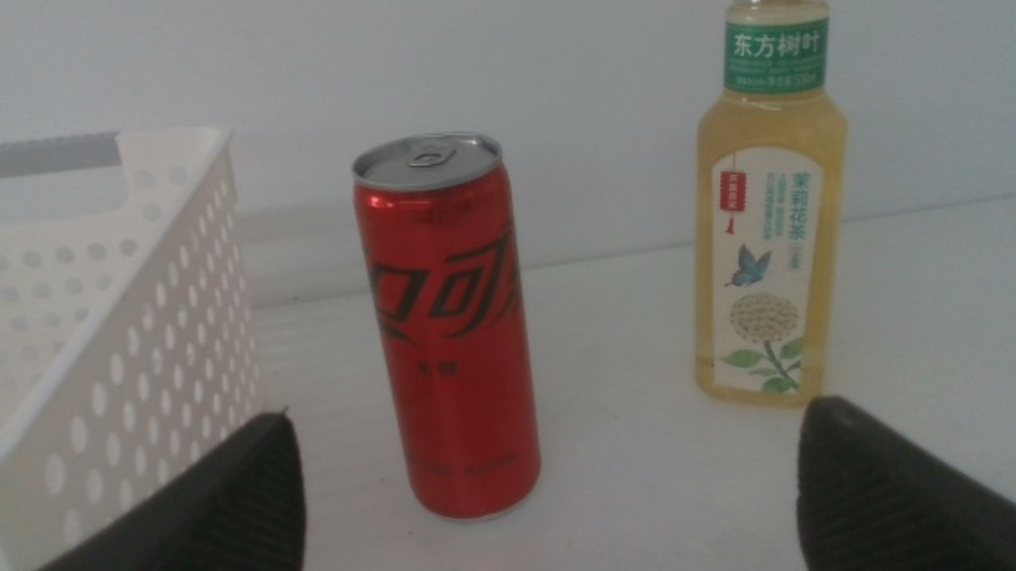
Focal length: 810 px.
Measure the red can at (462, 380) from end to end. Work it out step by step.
True size: about 15.4 cm
Edges: (422, 135), (485, 515)
Size in the image = sqrt((485 - 422)^2 + (515 - 135)^2) = 385 px
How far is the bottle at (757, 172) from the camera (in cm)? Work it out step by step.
True size: about 5.6 cm
Edges: (699, 171), (841, 174)
Size in the image = sqrt((841 - 699)^2 + (174 - 171)^2) = 142 px
Depth = focal length * true size / size in the image = 810 * 5.6 / 142 = 31.9 cm
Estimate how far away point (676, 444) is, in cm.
38.3
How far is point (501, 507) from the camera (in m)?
0.334
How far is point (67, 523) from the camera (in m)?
0.195
